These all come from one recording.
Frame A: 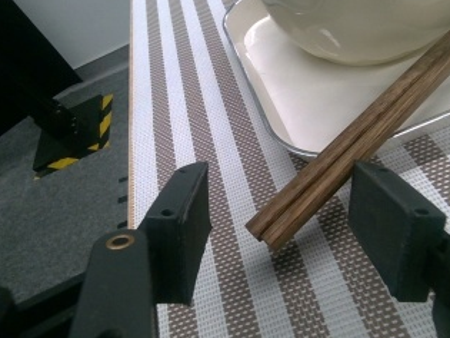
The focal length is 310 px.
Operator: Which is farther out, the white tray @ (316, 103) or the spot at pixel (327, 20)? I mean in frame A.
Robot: Given the white tray @ (316, 103) and the spot at pixel (327, 20), the farther one from the lens is the white tray @ (316, 103).
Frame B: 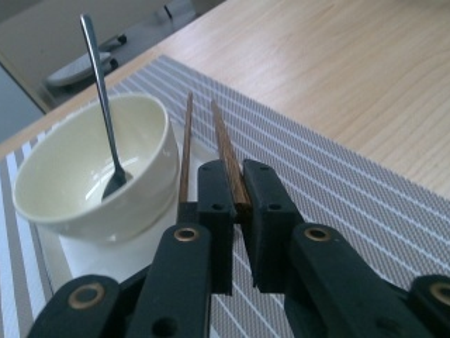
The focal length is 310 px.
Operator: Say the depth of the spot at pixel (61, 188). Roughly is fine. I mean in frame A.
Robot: Looking through the camera, the spot at pixel (61, 188) is about 113 cm away.
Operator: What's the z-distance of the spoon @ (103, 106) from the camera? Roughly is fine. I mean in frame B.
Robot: In camera coordinates, the spoon @ (103, 106) has a depth of 24 cm.
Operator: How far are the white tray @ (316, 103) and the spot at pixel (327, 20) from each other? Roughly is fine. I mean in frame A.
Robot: The vector from the white tray @ (316, 103) to the spot at pixel (327, 20) has a length of 4 cm.
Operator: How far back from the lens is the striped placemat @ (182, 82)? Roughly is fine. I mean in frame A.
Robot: The range from the camera to the striped placemat @ (182, 82) is 21 cm.
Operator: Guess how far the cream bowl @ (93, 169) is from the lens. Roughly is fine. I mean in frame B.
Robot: The distance from the camera to the cream bowl @ (93, 169) is 25 cm.
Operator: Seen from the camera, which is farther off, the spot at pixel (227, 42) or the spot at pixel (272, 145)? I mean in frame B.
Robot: Of the spot at pixel (227, 42) and the spot at pixel (272, 145), the one with the larger depth is the spot at pixel (227, 42).
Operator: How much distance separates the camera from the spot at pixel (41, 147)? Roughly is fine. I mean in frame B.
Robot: The depth of the spot at pixel (41, 147) is 23 cm.
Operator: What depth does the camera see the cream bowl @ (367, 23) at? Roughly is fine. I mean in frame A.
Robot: From where the picture was taken, the cream bowl @ (367, 23) is about 12 cm away.
